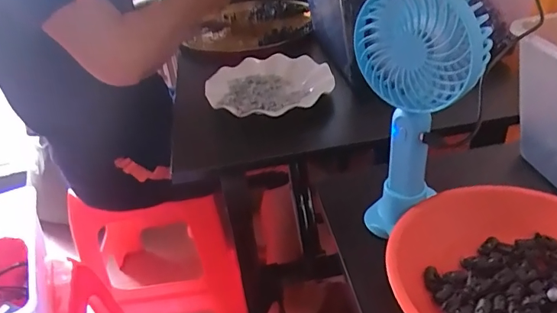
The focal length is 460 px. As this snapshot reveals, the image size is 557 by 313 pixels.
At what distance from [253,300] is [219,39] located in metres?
0.522

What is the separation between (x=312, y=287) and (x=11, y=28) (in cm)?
90.1

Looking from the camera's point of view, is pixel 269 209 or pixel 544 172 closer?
pixel 544 172

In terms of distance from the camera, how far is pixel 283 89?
68.5 centimetres

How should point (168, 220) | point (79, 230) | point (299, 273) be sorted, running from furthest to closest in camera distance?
point (168, 220), point (79, 230), point (299, 273)

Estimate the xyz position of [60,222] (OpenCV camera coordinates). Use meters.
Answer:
(-0.788, 0.239, 1.635)

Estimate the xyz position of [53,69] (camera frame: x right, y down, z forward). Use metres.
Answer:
(-0.356, -0.137, 0.715)

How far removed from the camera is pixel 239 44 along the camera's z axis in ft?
2.781

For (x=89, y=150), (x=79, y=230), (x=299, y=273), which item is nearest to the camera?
(x=299, y=273)

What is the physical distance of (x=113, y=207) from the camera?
95.8 cm

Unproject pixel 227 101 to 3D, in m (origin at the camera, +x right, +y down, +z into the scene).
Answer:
(-0.071, -0.076, 0.630)

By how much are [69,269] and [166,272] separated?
0.727m

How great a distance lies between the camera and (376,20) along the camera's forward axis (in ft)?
1.236

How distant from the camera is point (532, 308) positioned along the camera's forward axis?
32.3cm

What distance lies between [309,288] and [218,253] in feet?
0.849

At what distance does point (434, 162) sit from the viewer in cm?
55.0

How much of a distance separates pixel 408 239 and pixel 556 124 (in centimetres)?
17.0

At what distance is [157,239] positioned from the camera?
1.473 meters

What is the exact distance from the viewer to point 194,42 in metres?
0.897

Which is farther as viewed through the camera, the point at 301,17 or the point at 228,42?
the point at 301,17

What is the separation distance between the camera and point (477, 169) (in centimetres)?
53.3

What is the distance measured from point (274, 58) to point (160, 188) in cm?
36.7

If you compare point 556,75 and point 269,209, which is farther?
point 269,209
